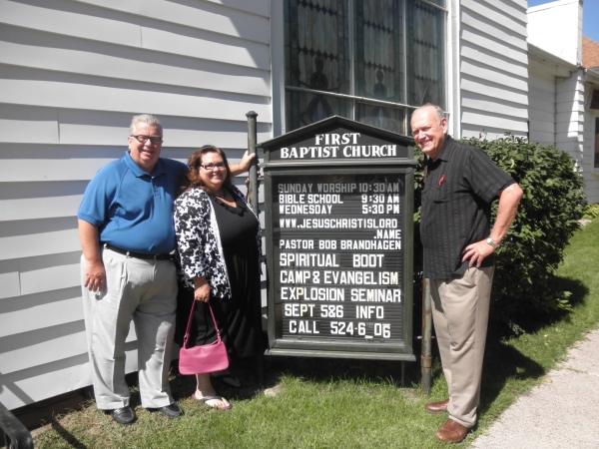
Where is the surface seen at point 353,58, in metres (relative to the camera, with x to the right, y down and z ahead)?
(0.58, -1.76, 5.92)

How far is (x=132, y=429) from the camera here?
341cm

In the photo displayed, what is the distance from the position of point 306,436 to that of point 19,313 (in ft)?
6.17

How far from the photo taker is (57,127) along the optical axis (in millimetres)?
3482

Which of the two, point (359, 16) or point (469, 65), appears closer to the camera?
point (359, 16)

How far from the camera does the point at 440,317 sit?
3416mm

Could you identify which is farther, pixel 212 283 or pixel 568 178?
pixel 568 178

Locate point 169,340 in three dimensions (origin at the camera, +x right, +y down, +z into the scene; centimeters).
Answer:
(-84, 75, 362)

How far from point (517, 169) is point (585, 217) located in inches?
343

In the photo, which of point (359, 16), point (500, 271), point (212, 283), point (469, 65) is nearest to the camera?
point (212, 283)

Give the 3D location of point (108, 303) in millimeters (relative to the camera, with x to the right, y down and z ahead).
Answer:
(-1148, 476, 3354)

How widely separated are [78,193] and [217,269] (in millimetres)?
1028

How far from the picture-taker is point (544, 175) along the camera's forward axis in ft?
15.6

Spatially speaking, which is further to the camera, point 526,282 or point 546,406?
point 526,282

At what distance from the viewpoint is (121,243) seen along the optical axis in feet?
10.8

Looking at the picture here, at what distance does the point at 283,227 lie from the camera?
382 centimetres

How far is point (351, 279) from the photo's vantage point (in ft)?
12.5

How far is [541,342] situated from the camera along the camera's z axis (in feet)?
16.3

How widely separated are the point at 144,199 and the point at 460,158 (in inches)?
73.2

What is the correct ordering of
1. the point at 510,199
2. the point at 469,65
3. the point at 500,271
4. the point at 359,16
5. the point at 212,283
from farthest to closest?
the point at 469,65, the point at 359,16, the point at 500,271, the point at 212,283, the point at 510,199

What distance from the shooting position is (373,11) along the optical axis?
6.21 metres

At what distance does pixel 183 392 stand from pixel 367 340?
136 centimetres

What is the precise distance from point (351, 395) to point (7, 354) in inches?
86.4
